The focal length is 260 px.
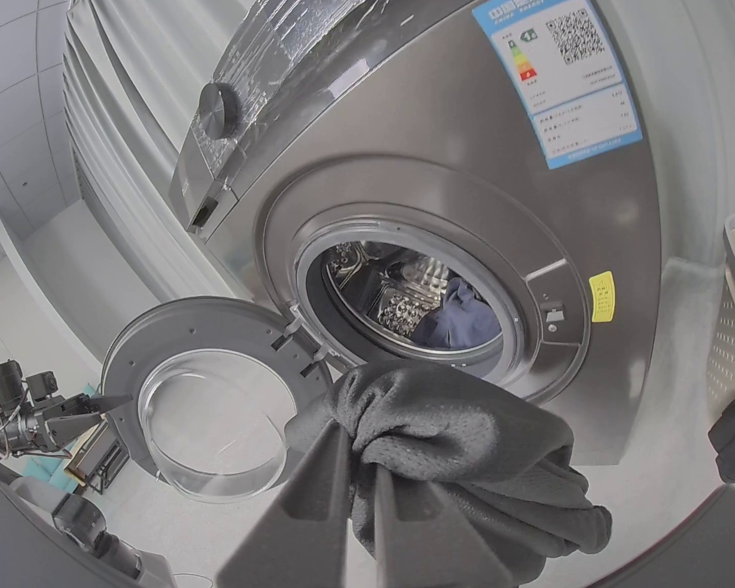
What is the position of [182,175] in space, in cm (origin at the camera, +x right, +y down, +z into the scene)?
(-28.5, -18.2, 33.1)

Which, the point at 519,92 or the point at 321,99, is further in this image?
the point at 321,99

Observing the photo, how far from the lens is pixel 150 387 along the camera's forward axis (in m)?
0.360

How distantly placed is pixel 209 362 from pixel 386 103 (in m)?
0.450

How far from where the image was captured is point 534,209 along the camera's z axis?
0.170 metres

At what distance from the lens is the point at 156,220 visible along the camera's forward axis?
1178 mm

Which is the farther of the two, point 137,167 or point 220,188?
point 137,167

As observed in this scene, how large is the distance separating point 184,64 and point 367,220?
1.121 metres

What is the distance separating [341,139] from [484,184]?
0.118 metres

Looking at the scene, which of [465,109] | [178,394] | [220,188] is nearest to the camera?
[465,109]

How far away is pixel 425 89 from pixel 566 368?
0.315 m

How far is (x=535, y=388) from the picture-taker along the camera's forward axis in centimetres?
30.9

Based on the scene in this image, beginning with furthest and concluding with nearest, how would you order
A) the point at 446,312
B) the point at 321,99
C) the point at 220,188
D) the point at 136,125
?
the point at 136,125 → the point at 446,312 → the point at 220,188 → the point at 321,99

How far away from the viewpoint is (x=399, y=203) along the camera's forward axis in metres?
0.228

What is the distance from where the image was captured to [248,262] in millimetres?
411

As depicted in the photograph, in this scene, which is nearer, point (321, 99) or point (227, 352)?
point (321, 99)

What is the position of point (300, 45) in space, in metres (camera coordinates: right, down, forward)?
(-0.047, -0.180, 0.141)

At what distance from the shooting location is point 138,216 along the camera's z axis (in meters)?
1.249

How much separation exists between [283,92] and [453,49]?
0.445 ft

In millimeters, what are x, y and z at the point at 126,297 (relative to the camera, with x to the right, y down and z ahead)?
(-3181, 92, 2720)

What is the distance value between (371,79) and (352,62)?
0.018 metres

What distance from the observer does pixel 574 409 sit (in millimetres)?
294

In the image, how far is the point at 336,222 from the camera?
10.93 inches
